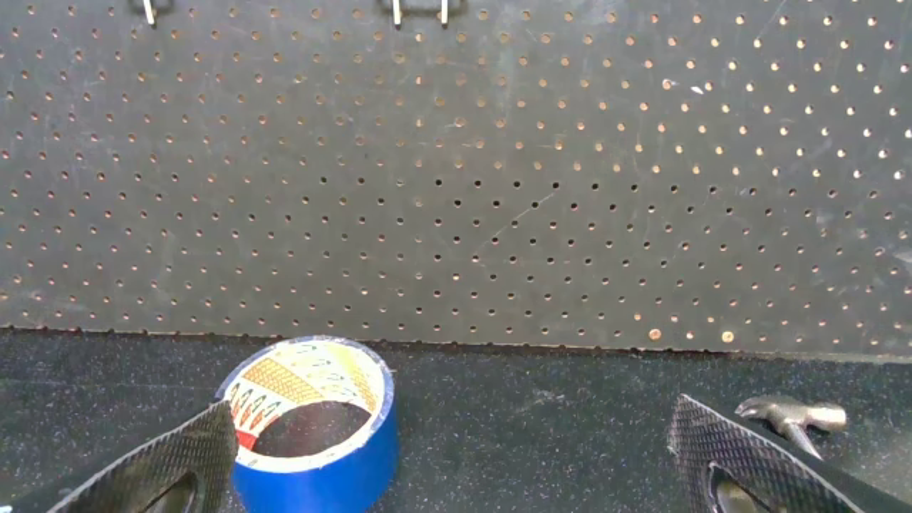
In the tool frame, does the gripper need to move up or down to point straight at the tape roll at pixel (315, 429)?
Down.
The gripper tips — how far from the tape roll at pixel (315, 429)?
8 inches.
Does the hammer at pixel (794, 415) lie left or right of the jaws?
Right.
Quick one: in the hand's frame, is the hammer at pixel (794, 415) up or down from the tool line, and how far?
Down 5 inches.
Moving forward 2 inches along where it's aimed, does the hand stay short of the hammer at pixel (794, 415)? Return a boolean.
True
